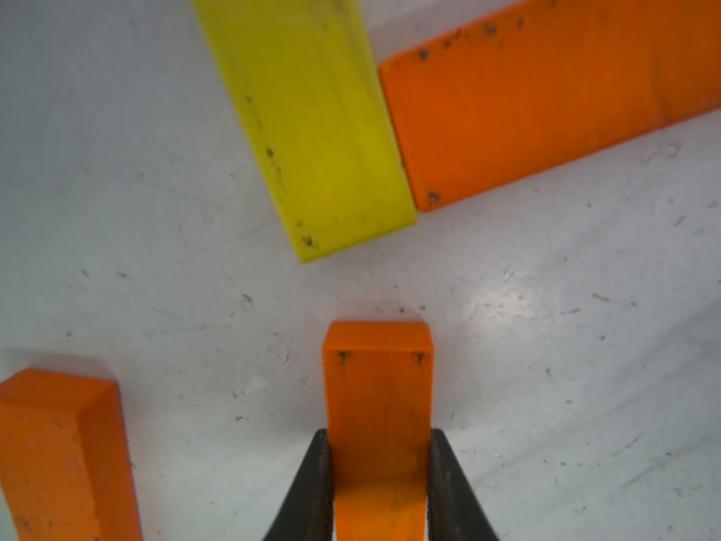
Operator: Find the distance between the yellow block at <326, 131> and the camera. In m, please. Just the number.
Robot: 0.059
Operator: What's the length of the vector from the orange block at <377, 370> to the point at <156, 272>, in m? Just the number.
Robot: 0.065
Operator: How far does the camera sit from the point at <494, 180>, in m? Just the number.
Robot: 0.061
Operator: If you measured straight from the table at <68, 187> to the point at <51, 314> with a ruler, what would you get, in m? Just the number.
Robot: 0.037
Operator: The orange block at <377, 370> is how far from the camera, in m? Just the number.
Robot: 0.075
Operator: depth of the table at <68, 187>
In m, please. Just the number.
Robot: 0.080
